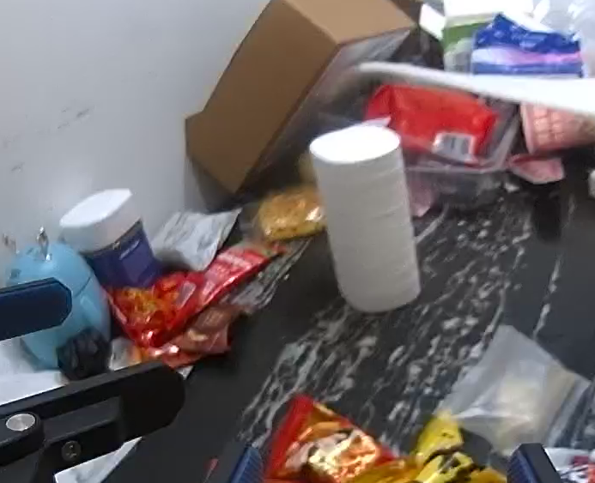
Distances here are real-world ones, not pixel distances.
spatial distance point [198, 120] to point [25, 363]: 13 inches.
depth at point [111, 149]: 21 inches.
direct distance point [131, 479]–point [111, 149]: 14 inches.
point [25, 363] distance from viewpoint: 16 inches.
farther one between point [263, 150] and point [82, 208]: Point [263, 150].
